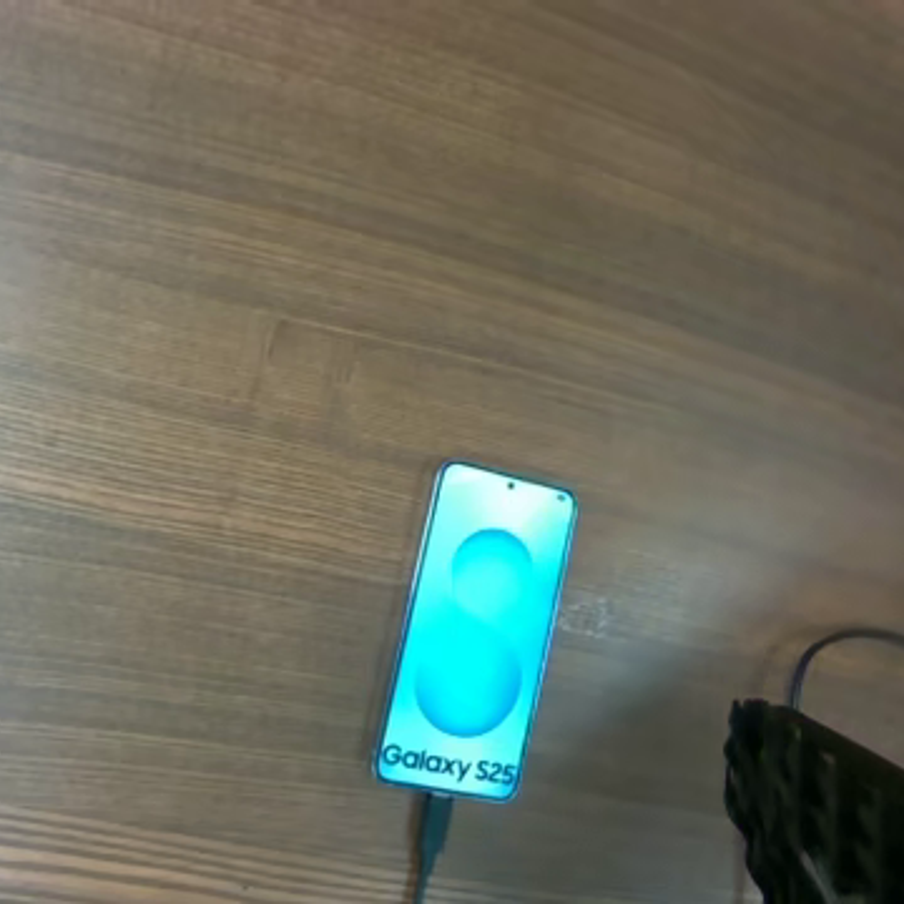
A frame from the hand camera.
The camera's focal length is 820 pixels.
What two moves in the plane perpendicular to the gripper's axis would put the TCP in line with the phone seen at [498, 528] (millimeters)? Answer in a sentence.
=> To center the phone seen at [498, 528] on the tool axis, the gripper moves 62 millimeters right and 124 millimeters down.
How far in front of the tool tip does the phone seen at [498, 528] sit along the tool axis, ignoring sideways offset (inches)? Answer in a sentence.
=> The fingertips would draw level with the phone seen at [498, 528] after a forward move of 9.9 inches.
